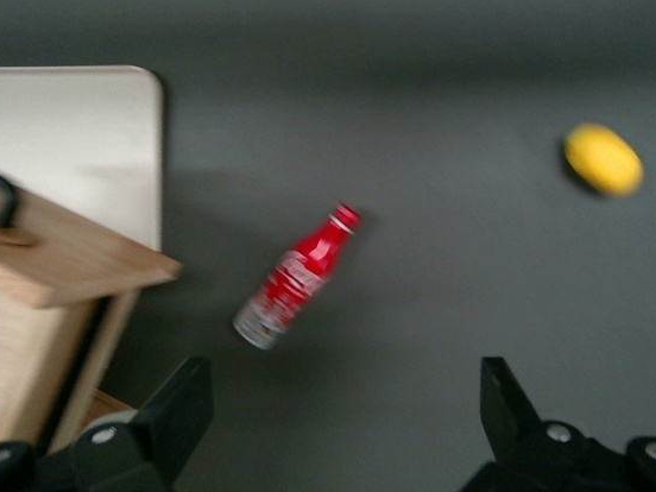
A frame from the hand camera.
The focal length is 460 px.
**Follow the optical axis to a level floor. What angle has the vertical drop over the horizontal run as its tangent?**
~78°

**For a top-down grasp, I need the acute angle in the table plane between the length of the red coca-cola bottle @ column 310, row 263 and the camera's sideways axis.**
~50°

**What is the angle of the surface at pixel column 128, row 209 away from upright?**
~90°

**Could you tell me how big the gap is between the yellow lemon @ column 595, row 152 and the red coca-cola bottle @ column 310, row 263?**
~0.24 m

